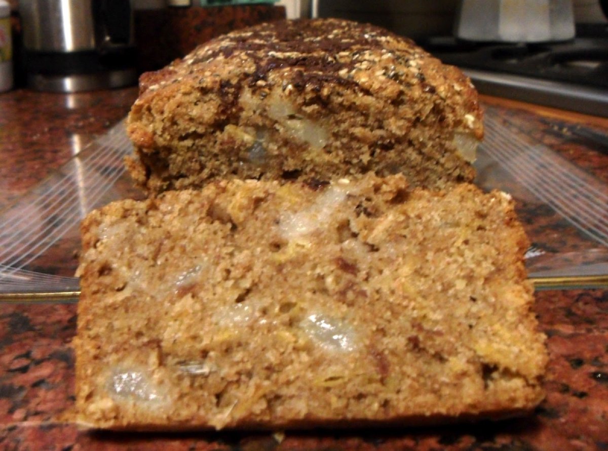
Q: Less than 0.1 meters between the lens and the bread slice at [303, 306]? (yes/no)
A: no
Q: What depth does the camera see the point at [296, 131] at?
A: 0.241 meters
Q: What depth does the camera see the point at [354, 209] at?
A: 0.217 meters
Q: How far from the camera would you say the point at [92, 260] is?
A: 0.204 meters
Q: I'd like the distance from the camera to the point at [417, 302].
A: 0.197 meters
